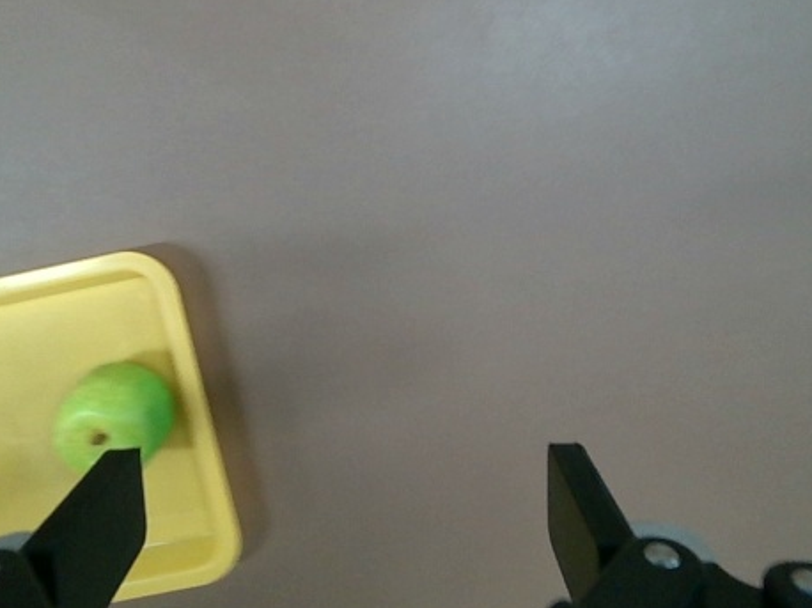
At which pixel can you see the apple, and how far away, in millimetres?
[112, 415], 471 mm
